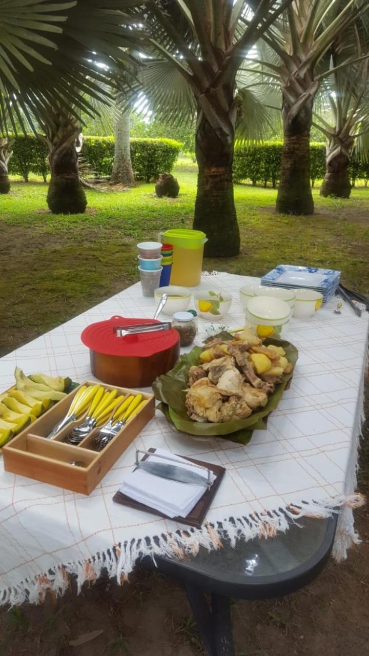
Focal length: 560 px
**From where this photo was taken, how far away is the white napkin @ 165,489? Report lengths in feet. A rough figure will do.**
3 ft or so.

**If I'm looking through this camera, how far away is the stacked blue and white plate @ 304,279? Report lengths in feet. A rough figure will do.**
7 ft from the camera.

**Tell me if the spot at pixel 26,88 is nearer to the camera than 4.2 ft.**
No

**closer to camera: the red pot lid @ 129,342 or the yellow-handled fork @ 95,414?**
The yellow-handled fork is nearer the lens.

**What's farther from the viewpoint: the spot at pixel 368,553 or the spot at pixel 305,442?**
I'd go with the spot at pixel 368,553.

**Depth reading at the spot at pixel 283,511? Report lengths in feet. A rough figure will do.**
Roughly 3 ft.

